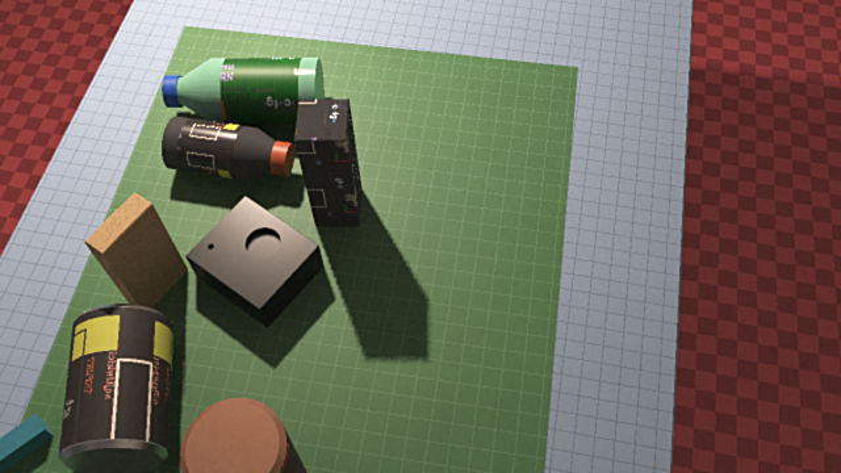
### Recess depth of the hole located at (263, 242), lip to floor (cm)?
0.6 centimetres

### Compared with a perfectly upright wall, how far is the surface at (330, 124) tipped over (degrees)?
90 deg

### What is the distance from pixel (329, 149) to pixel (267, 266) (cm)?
11.3 centimetres

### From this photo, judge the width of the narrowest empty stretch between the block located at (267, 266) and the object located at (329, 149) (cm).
2.5 centimetres

